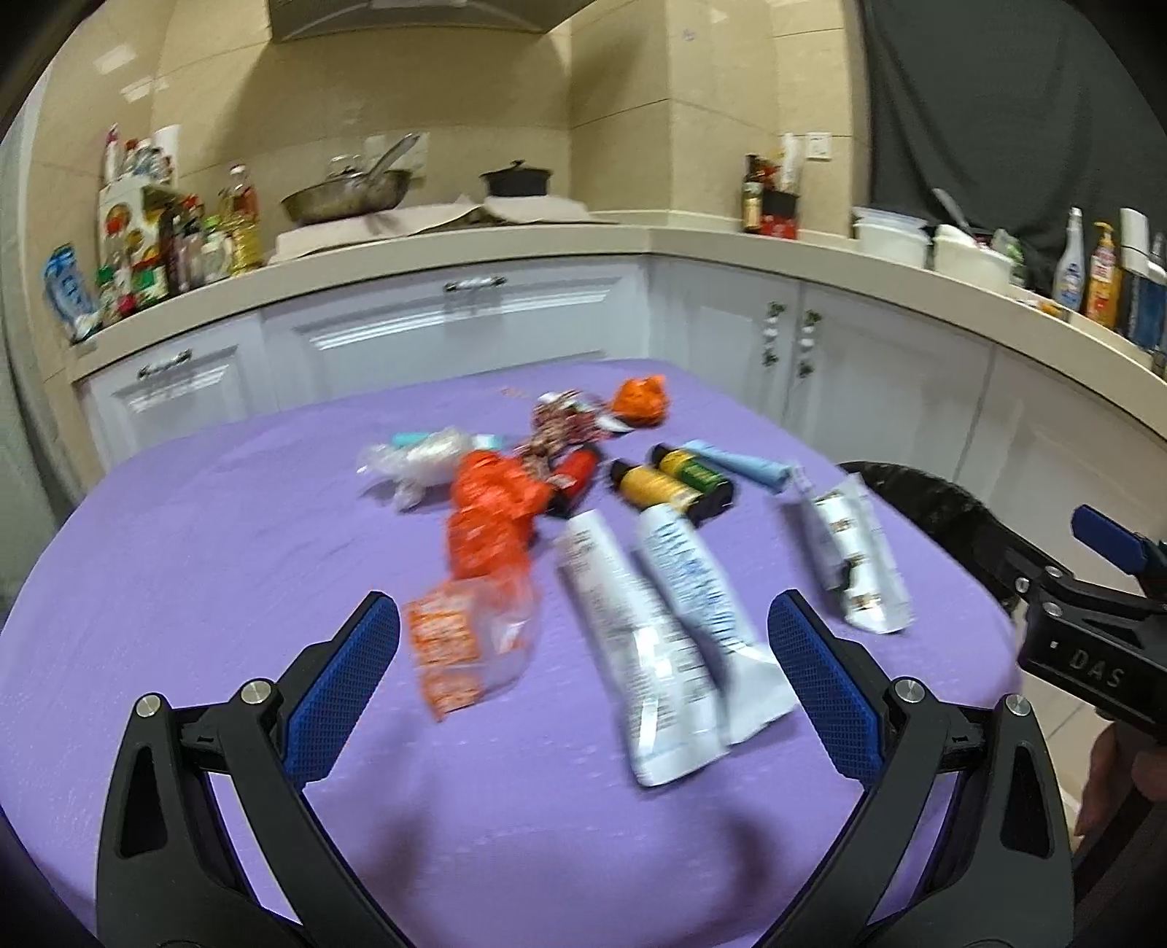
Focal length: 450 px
Laying a cloth over one half of the frame, left or right, which half leaves the light blue tube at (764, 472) covered?
A: right
B: left
A: right
Suppose two copies of the light blue tube slid sideways at the same speed in opposite directions. Which way, left or right, is the one that exits the photo last going?
A: left
B: right
A: left
